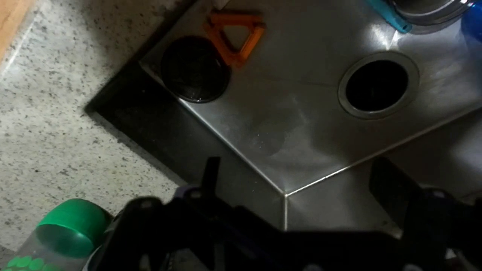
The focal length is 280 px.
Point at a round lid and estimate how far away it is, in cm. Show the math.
Location: (76, 219)
Opposite edges: (47, 214), (100, 240)
Size in pixels = √((100 − 47)² + (240 − 214)²) = 59 px
True size ≈ 8.1 cm
Distance = focal length × true size / size in pixels = 280 × 8.1 / 59 = 38.4 cm
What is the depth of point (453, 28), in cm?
37.1
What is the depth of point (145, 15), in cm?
24.6
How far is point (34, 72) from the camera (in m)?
0.29
